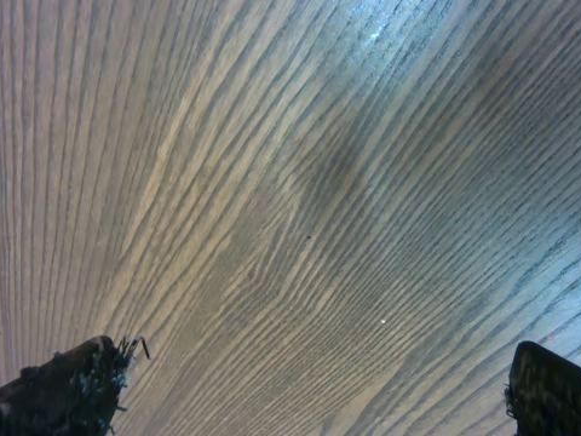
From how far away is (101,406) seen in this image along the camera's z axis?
0.089 metres

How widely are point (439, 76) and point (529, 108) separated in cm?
3.3

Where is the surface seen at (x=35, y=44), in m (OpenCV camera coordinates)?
(-0.130, -0.089, 0.211)

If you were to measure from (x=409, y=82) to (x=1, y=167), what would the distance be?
10.25 inches

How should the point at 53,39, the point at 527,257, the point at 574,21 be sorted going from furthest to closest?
1. the point at 53,39
2. the point at 527,257
3. the point at 574,21

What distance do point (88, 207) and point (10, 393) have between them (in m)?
0.198

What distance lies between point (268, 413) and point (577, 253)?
20.9 centimetres

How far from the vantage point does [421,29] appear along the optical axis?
135 mm

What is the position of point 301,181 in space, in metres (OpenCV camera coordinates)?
(0.006, -0.017, 0.180)

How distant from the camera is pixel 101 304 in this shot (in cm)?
28.6

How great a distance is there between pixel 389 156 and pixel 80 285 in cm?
23.7

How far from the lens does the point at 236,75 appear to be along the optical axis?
17.1cm

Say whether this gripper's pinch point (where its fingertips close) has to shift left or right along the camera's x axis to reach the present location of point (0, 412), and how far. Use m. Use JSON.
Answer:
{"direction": "left", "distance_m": 0.051}

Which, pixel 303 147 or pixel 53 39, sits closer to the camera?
pixel 303 147

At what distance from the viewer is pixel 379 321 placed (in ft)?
0.639

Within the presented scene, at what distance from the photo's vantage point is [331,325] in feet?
0.684

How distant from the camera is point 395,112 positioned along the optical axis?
0.492ft

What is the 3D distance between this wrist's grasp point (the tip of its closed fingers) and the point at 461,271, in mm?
99

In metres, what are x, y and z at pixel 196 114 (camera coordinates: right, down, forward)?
(-0.044, -0.049, 0.188)

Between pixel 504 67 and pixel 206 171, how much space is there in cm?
13.8

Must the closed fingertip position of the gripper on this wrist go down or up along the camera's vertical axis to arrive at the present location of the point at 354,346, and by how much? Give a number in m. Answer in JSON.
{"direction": "down", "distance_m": 0.035}

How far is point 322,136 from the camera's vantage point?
0.547ft

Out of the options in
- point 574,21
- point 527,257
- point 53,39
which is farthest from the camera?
point 53,39

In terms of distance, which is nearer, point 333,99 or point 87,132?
point 333,99

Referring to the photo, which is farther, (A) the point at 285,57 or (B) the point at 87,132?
(B) the point at 87,132

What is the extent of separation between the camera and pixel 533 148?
13.5 cm

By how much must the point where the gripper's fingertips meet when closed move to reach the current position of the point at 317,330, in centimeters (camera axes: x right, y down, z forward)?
(0.8, 2.7, 11.9)
